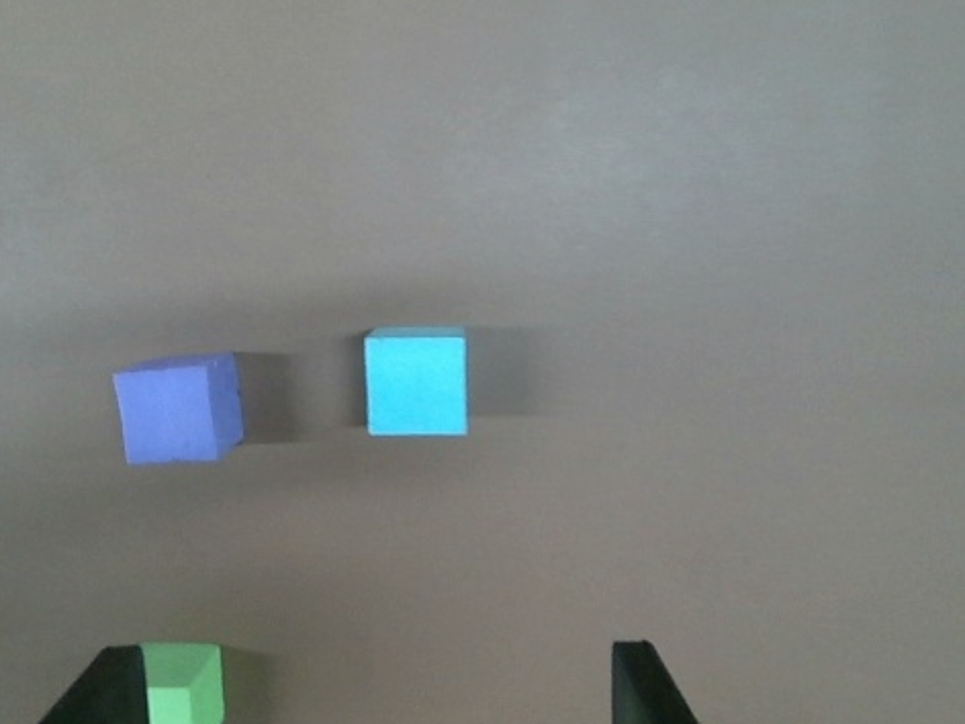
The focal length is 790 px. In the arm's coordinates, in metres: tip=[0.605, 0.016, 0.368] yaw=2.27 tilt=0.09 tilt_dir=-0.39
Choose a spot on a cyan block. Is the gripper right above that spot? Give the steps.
Cyan block: pixel (416, 381)
Where the gripper would land: (454, 382)
Error right in the image ≈ -0.023 m
Error up in the image ≈ 0.000 m
Image right, in the arm's axes = (cos(yaw), sin(yaw)) = (cos(2.27), sin(2.27)) = (-0.644, 0.765)
Image up, in the arm's axes = (-sin(yaw), cos(yaw)) = (-0.765, -0.644)
Move = error right · image right + error up · image up = -0.023 · (-0.644, 0.765) + 0.000 · (-0.765, -0.644) = (0.015, -0.018) m
New position = tip + move = (0.605, 0.016) + (0.015, -0.018) = (0.620, -0.002) m
Distance to move = √(0.015² + (-0.018)²) = 0.023 m
Lined up (within 0.02 m)? 0.023 ≥ 0.02, so no
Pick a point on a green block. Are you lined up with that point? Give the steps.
Green block: pixel (182, 702)
Where the gripper would land: (454, 382)
Error right in the image ≈ -0.179 m
Error up in the image ≈ -0.211 m
Image right, in the arm's axes = (cos(yaw), sin(yaw)) = (cos(2.27), sin(2.27)) = (-0.644, 0.765)
Image up, in the arm's axes = (-sin(yaw), cos(yaw)) = (-0.765, -0.644)
Move = error right · image right + error up · image up = -0.179 · (-0.644, 0.765) + (-0.211) · (-0.765, -0.644) = (0.277, -0.001) m
New position = tip + move = (0.605, 0.016) + (0.277, -0.001) = (0.882, 0.015) m
Distance to move = √(0.277² + (-0.001)²) = 0.277 m
Lined up (within 0.02 m)? 0.277 ≥ 0.02, so no
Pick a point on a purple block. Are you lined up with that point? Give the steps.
Purple block: pixel (178, 408)
Where the gripper would land: (454, 382)
Error right in the image ≈ -0.168 m
Error up in the image ≈ -0.014 m
Image right, in the arm's axes = (cos(yaw), sin(yaw)) = (cos(2.27), sin(2.27)) = (-0.644, 0.765)
Image up, in the arm's axes = (-sin(yaw), cos(yaw)) = (-0.765, -0.644)
Move = error right · image right + error up · image up = -0.168 · (-0.644, 0.765) + (-0.014) · (-0.765, -0.644) = (0.119, -0.120) m
New position = tip + move = (0.605, 0.016) + (0.119, -0.120) = (0.724, -0.104) m
Distance to move = √(0.119² + (-0.120)²) = 0.169 m
Lined up (within 0.02 m)? 0.169 ≥ 0.02, so no
